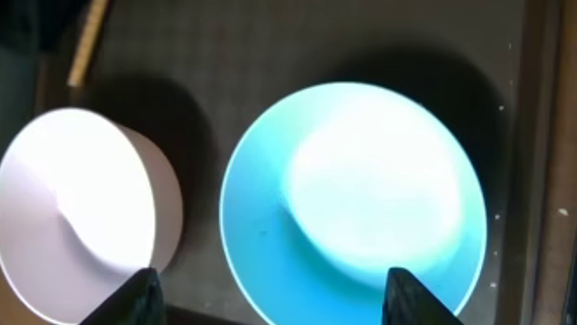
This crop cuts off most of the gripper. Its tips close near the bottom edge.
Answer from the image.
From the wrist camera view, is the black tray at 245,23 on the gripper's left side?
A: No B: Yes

B

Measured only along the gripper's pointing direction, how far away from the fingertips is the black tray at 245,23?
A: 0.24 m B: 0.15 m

A

